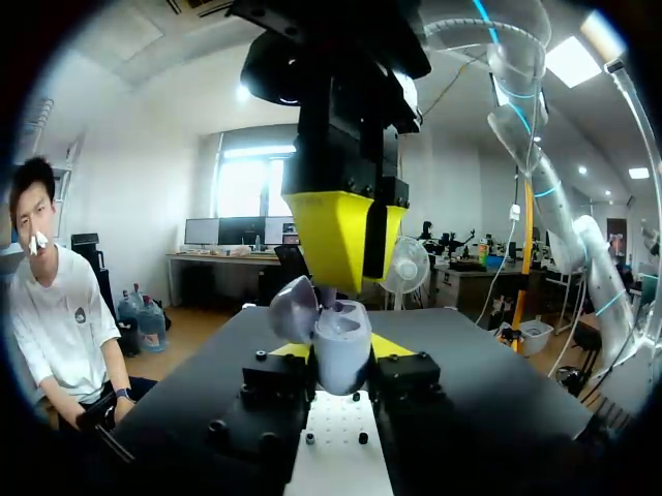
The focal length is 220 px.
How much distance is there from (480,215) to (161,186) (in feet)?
14.213

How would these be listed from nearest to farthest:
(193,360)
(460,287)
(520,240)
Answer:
(193,360), (460,287), (520,240)

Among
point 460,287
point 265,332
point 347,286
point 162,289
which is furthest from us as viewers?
point 162,289

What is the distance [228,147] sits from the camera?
2.751 m

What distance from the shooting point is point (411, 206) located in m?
2.770

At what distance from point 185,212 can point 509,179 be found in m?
4.925

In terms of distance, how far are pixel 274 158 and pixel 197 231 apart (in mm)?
1487

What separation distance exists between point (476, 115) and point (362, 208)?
3.284m

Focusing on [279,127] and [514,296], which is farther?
[279,127]

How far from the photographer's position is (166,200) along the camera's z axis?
6.641 feet

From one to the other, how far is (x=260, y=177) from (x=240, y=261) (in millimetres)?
1438

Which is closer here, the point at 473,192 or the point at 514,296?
the point at 514,296

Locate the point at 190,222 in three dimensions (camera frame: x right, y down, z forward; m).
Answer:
(-2.036, -0.410, 2.432)

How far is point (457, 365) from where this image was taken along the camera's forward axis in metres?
0.328

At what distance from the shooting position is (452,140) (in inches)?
103.24

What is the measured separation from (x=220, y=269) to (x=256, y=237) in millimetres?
864

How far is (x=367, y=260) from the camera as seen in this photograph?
0.098 meters

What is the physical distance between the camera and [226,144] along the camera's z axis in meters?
2.739

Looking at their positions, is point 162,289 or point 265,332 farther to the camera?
point 162,289

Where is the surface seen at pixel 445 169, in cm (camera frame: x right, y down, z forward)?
(149.0, -118.3, 269.0)

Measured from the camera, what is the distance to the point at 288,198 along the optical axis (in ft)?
0.228

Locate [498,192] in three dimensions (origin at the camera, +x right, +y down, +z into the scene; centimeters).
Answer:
(242.3, -92.7, 262.2)

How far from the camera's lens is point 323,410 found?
0.232 m
